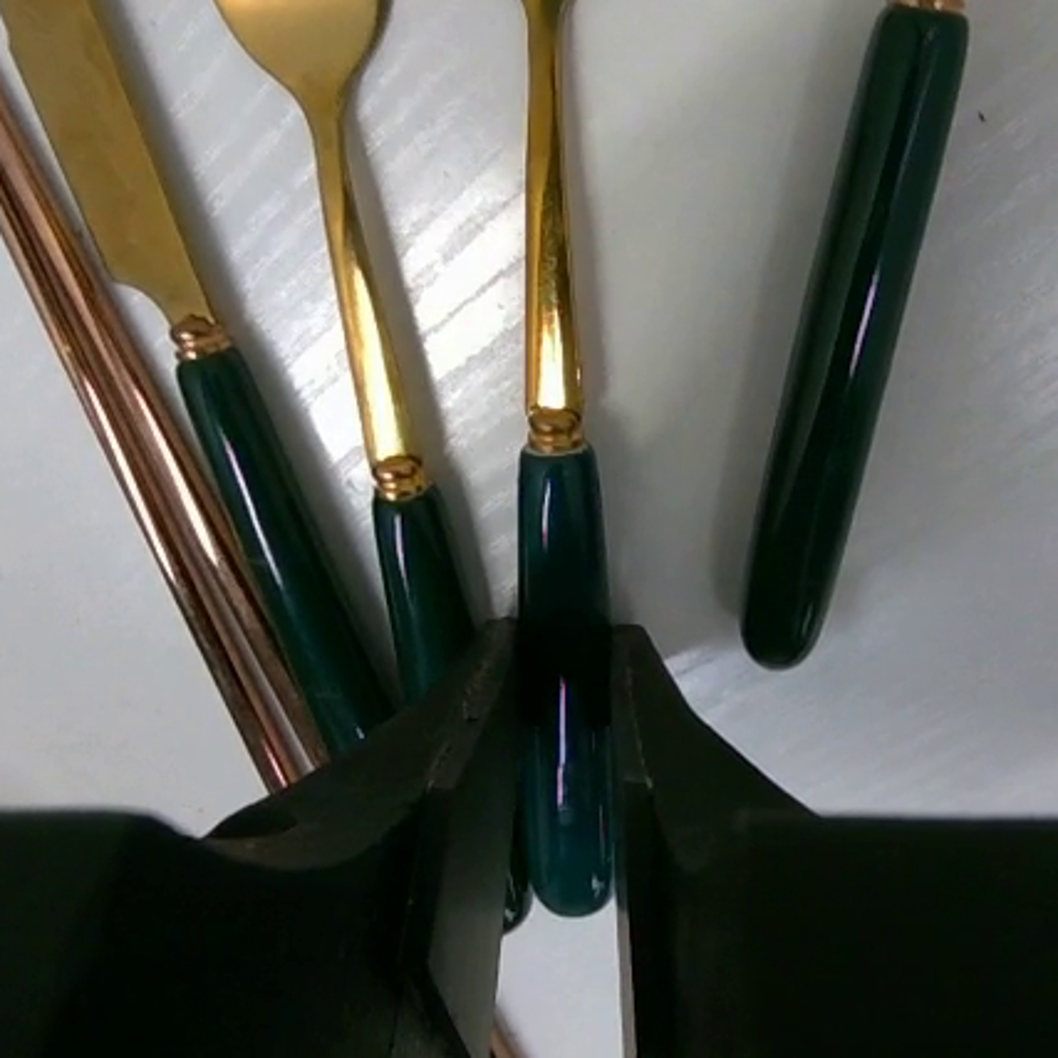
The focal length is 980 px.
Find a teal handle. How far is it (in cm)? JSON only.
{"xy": [898, 132], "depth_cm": 10.4}
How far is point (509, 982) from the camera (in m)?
0.185
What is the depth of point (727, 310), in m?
0.125
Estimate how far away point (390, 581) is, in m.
0.141
